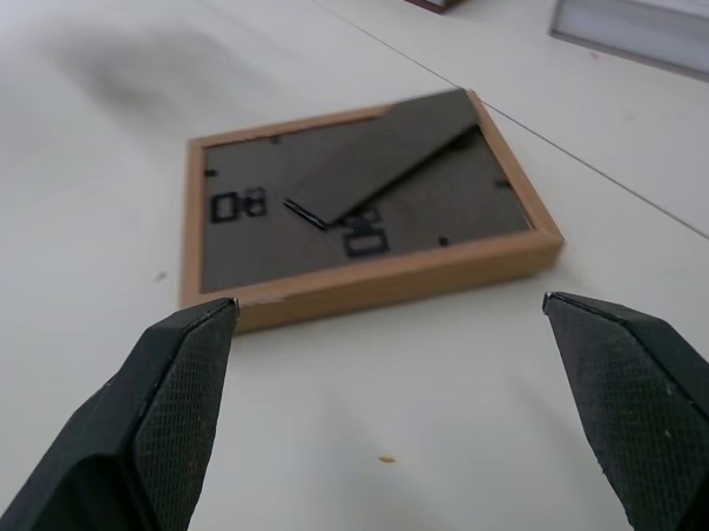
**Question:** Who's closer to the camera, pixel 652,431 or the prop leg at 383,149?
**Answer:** pixel 652,431

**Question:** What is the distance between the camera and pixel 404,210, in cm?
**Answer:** 20.8

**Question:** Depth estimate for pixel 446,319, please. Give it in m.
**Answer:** 0.201

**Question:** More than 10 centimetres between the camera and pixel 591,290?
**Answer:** yes

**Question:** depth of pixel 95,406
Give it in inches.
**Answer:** 2.4

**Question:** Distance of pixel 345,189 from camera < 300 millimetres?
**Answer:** yes

